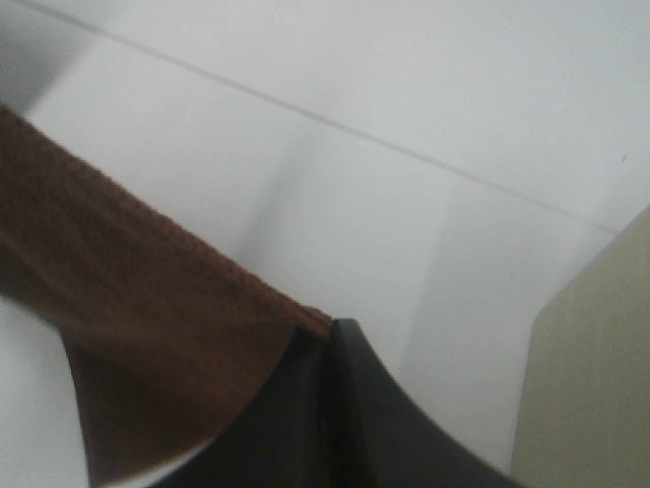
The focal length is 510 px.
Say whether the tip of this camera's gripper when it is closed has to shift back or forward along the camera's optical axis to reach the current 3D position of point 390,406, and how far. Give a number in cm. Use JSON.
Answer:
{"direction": "back", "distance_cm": 3.9}

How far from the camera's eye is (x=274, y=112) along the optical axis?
506mm

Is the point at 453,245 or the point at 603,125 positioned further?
the point at 603,125

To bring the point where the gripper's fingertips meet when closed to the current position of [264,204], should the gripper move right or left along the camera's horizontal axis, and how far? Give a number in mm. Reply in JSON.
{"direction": "left", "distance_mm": 54}

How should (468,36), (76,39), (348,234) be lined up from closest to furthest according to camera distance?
(348,234), (76,39), (468,36)

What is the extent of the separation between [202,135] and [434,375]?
296 millimetres

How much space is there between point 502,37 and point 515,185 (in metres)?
0.214

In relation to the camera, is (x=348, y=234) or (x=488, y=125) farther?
(x=488, y=125)

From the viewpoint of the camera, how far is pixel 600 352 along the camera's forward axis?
0.299 meters

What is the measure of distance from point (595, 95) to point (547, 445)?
420 mm

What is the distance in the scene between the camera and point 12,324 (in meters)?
0.375

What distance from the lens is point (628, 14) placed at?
2.185 ft

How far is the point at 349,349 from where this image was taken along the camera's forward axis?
0.332 ft

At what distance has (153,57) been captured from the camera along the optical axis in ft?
1.696

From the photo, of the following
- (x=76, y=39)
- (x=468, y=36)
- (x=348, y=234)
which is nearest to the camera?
(x=348, y=234)

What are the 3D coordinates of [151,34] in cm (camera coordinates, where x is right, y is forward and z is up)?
(-18.0, 53.1, 19.9)

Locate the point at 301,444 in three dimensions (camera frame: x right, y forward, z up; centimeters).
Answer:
(-0.3, 7.0, -3.0)

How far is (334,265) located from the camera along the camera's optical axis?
1.426 ft

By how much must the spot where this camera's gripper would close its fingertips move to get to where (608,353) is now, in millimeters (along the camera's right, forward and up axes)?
(160, 169, -40)

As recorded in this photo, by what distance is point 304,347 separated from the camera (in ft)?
0.331

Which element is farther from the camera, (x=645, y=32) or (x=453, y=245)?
(x=645, y=32)

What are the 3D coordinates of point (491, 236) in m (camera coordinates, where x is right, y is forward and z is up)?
(0.154, 0.472, -0.009)

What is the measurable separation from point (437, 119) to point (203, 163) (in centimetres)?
24.4

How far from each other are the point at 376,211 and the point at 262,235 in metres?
0.107

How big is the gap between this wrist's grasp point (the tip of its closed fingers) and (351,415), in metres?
0.040

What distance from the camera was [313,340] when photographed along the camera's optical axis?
0.105m

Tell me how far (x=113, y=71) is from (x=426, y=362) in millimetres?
398
